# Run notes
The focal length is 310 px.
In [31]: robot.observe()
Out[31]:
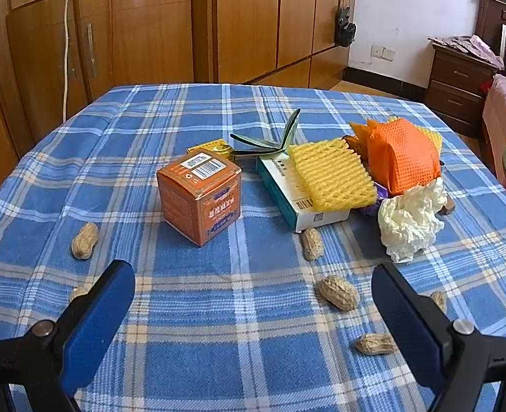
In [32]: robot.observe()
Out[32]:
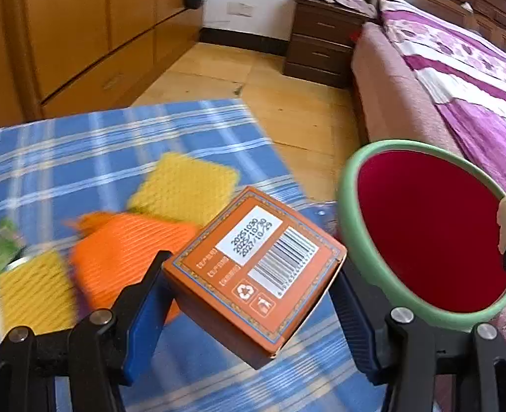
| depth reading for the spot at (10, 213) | 9.1 inches |
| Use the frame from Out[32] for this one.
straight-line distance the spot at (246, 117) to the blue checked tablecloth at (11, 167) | 12.1 inches |
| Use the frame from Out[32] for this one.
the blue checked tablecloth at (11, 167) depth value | 10.5 inches |
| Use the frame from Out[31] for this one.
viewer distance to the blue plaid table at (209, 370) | 6.0 inches |
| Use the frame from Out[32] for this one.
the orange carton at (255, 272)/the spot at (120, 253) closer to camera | the orange carton at (255, 272) |
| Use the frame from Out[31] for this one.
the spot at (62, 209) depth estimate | 9.2 inches |
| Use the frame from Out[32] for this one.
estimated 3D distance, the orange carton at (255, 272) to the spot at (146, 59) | 58.8 inches |
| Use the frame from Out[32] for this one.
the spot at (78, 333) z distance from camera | 2.6 inches |
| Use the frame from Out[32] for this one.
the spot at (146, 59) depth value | 50.7 inches |
